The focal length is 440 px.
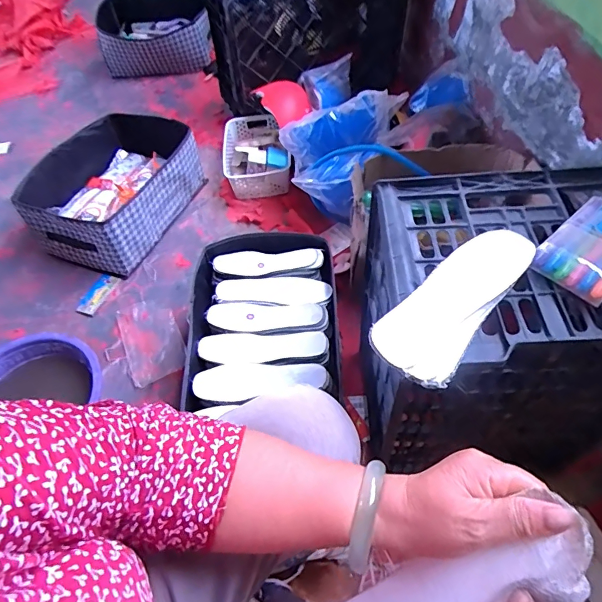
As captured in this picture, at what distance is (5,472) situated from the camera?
0.766 ft

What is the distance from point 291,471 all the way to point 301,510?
2.7 cm

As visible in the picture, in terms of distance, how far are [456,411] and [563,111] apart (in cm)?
62.2

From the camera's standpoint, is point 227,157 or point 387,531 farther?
point 227,157

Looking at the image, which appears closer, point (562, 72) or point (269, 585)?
point (269, 585)

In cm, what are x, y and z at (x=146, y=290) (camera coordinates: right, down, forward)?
(-40.0, -2.7, 112.8)

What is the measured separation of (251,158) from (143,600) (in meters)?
1.152

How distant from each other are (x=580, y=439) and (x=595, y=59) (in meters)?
0.609

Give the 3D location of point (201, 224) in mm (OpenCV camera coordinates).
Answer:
(-290, -224, 1266)

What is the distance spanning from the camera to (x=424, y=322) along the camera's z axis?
42.3cm

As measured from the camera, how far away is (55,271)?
1221 mm

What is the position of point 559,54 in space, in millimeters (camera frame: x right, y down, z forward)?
(480, -458, 808)

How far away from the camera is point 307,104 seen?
1.308m

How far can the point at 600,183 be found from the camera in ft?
1.811

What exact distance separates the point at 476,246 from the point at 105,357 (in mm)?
866

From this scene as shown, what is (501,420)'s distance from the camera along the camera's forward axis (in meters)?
0.599

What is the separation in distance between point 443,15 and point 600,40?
711 mm

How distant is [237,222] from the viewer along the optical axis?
1.269 meters

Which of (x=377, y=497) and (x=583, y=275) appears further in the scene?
(x=583, y=275)

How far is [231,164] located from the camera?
4.292 feet

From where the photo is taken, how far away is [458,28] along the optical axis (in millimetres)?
1177

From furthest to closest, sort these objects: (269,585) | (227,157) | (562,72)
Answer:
(227,157) > (562,72) > (269,585)

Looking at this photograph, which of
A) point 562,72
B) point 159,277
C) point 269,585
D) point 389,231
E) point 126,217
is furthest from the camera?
point 159,277
